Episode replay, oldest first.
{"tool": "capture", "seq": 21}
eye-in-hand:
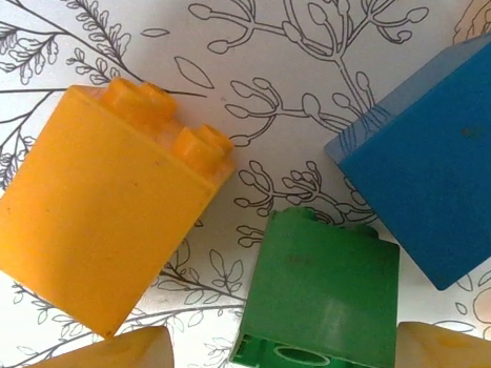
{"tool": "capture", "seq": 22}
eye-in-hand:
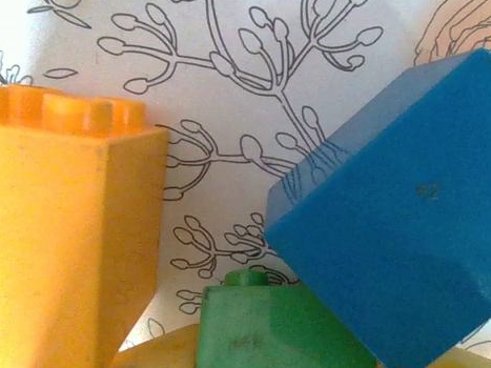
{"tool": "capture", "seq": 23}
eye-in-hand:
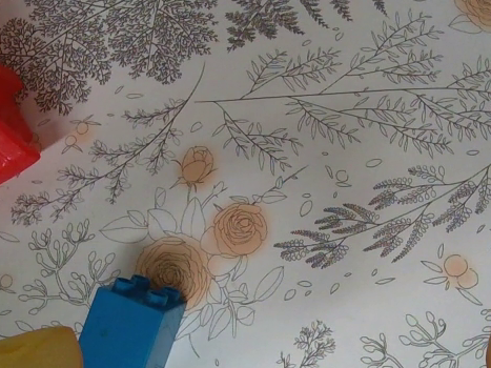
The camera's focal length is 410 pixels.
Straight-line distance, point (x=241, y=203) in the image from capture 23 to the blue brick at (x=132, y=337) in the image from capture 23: 77 millimeters.
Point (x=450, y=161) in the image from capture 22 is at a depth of 53 millimeters.
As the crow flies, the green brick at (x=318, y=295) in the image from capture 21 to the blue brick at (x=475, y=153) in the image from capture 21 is 41 millimeters.
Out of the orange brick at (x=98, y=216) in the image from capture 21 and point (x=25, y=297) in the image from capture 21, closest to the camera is the orange brick at (x=98, y=216) in the image from capture 21.
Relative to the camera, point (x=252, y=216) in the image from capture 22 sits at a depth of 89 millimeters.
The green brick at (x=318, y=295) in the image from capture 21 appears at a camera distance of 84 millimeters.
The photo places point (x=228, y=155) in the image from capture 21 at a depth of 101 millimeters.
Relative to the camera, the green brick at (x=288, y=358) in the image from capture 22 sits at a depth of 69 millimeters.
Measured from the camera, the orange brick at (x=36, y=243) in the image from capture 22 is 60 millimeters away.
